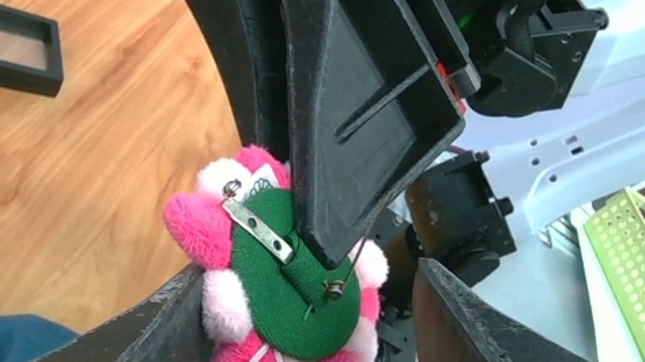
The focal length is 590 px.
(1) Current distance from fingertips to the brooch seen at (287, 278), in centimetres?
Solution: 1.4 centimetres
